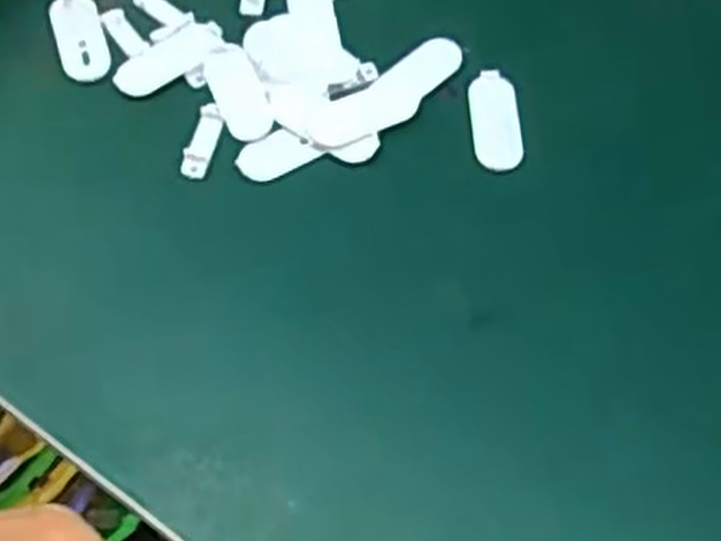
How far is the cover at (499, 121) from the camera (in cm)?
42.5
